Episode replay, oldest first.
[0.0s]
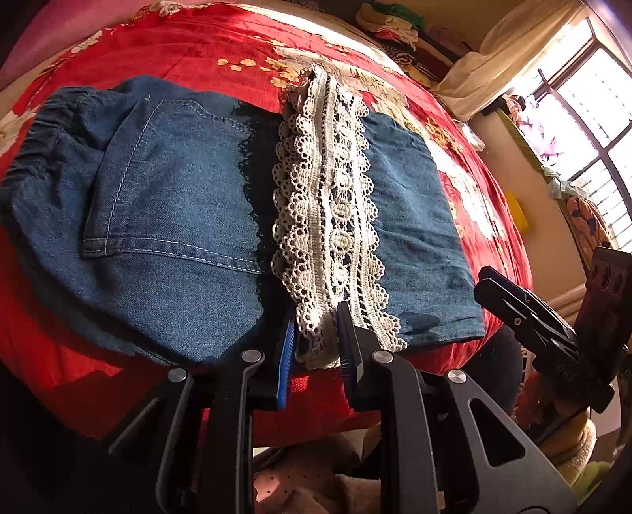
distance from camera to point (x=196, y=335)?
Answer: Approx. 8.5 centimeters.
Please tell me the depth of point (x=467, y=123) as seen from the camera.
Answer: Approx. 140.9 centimeters.
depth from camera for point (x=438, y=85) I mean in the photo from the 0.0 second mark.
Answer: Approx. 132.4 centimeters.
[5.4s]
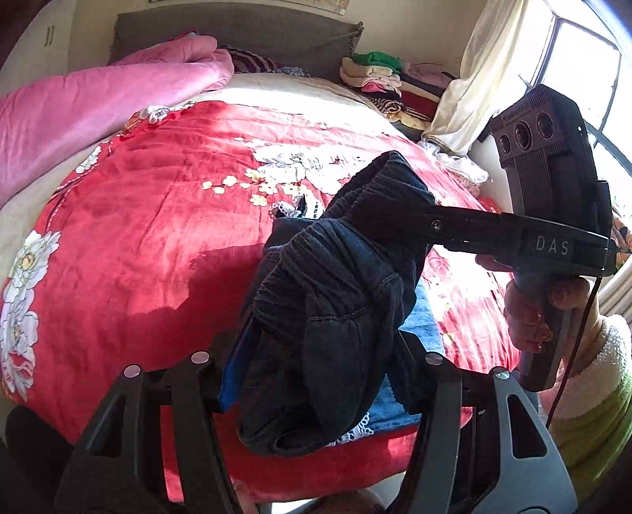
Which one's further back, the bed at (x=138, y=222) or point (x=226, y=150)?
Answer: Point (x=226, y=150).
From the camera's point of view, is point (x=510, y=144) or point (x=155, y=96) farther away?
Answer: Point (x=155, y=96).
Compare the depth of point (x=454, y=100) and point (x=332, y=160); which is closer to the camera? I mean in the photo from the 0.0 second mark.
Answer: Point (x=332, y=160).
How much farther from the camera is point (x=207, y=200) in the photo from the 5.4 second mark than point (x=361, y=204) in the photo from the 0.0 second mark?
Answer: 13.1 centimeters.
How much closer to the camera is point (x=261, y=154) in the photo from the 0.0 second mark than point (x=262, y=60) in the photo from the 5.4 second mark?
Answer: 113.4 centimeters.
